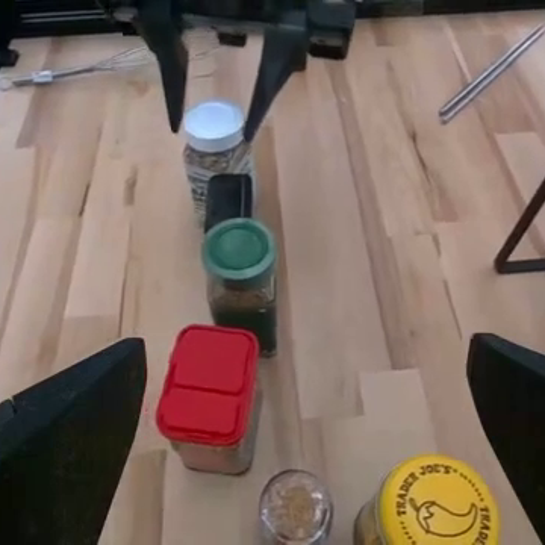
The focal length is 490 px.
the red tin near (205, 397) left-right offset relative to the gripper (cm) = left: 4.2
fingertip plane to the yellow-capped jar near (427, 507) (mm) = 60
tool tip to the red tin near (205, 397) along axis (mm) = 126
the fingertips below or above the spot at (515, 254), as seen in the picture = below
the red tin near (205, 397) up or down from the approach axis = down
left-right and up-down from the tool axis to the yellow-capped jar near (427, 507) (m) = right: 0.057 and down: 0.107
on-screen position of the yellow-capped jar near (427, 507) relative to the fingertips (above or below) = below
